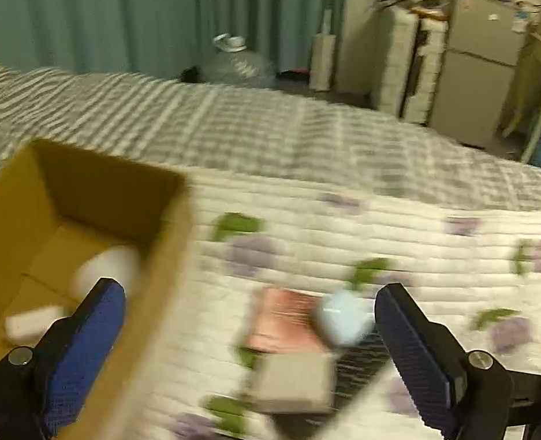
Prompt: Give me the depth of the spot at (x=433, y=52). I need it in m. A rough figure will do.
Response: Around 1.40 m.

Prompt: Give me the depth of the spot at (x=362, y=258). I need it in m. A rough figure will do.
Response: Around 0.33 m.

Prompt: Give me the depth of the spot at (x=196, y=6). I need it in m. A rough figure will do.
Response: Around 1.88 m.

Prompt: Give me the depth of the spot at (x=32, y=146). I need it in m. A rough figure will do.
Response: Around 0.28 m.

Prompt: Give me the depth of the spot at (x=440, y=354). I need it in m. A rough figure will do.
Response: Around 0.08 m.

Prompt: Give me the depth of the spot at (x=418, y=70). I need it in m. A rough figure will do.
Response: Around 1.48 m.

